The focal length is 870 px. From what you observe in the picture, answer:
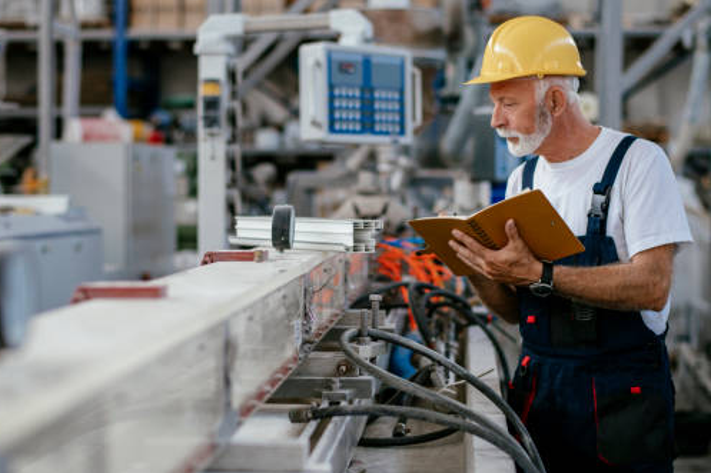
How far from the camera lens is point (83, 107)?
7.45 meters

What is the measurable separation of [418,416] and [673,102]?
7.34 meters

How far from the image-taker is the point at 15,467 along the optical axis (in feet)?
1.92

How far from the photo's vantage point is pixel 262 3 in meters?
6.84

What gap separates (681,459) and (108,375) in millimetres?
3964

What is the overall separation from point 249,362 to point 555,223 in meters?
0.65

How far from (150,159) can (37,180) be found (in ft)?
2.30

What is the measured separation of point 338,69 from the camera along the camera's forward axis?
3189 mm

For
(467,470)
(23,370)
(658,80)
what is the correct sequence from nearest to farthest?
(23,370), (467,470), (658,80)

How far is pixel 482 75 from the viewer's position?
6.02 feet

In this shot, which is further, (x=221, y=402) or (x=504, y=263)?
(x=504, y=263)

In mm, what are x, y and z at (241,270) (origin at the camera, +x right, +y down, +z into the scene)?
(-182, 55, 1373)

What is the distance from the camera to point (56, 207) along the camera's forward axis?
3943 millimetres

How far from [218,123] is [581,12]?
18.1 ft

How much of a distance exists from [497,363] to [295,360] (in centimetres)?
84

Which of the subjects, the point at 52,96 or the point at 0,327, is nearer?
the point at 0,327

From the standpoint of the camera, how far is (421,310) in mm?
2135

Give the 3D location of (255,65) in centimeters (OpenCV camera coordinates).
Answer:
(-88, -150, 757)

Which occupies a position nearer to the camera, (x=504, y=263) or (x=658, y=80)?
(x=504, y=263)

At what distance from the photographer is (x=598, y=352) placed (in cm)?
169

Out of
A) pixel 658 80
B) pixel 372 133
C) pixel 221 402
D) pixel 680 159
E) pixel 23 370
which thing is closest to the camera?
pixel 23 370

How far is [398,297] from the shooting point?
2.46m

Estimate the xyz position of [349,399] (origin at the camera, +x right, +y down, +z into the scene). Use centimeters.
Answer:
(-1, 28, 148)
